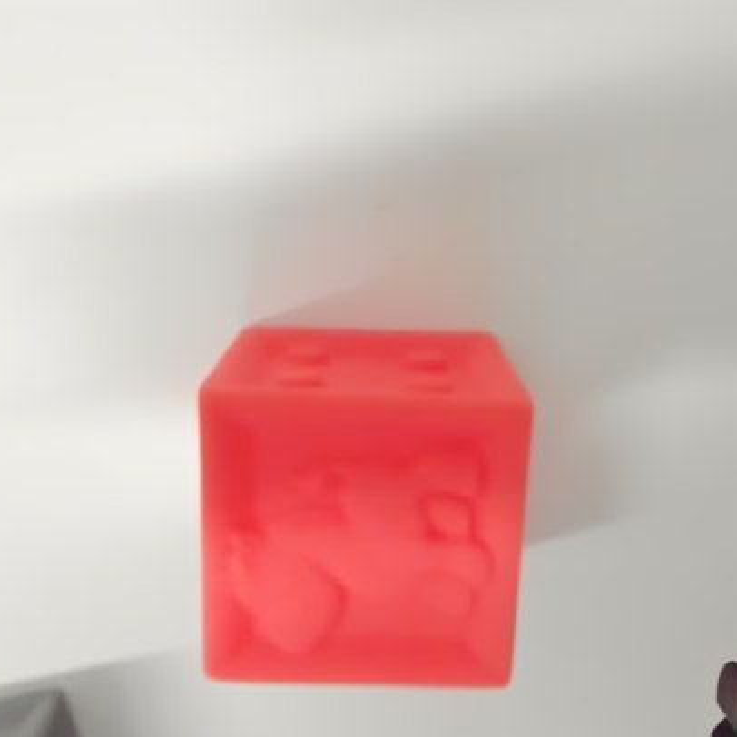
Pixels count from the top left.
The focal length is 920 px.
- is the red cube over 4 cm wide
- Yep.
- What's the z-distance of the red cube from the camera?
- 15.2 cm.
